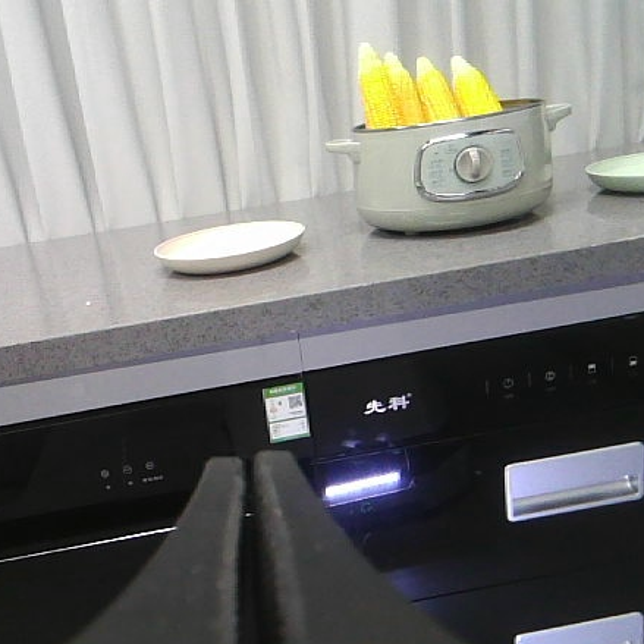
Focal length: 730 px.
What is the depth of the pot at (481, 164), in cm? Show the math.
Actual size ≈ 23.3 cm
Edge pixels: (355, 186), (550, 153)
Size in pixels = √((550 − 355)² + (186 − 153)²) = 198 px
Distance = focal length × actual size / size in pixels = 730 × 23.3 / 198 = 85.9 cm
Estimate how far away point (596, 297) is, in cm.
78.6
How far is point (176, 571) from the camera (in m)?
0.082
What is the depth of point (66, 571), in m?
0.815
